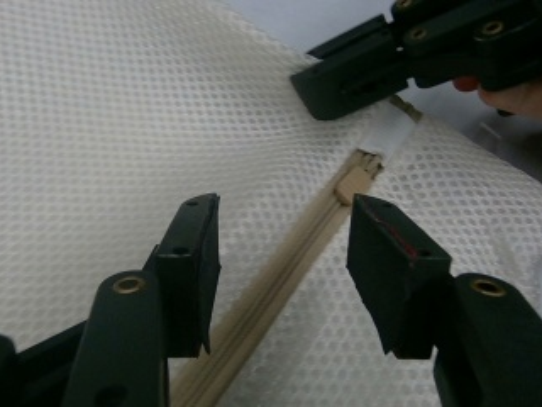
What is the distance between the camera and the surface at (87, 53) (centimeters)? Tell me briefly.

17.5 cm, roughly.

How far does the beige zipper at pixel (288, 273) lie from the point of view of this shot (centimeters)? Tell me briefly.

Roughly 15.4 cm.

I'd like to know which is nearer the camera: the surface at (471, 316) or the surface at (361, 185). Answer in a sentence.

The surface at (471, 316) is closer.

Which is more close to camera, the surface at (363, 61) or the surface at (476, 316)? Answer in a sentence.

That would be the surface at (476, 316).

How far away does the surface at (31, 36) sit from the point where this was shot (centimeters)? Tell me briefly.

Around 16.8 cm.

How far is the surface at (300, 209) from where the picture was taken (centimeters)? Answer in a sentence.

It's about 16.6 cm away.

